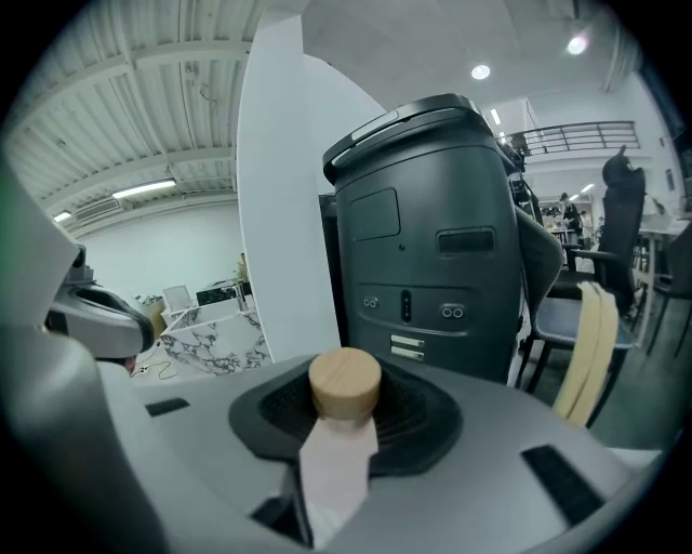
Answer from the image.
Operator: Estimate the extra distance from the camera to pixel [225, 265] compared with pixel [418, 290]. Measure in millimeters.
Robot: 2361 millimetres
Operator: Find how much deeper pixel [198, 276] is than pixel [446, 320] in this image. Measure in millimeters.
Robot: 2114 millimetres
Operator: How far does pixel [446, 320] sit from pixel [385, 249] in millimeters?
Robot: 230 millimetres
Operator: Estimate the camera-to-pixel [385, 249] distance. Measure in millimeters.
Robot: 415 millimetres
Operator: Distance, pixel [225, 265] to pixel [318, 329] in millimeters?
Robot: 3195 millimetres
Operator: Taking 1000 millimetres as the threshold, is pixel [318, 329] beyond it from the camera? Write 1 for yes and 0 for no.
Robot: 0
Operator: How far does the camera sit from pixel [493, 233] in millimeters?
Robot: 262 millimetres
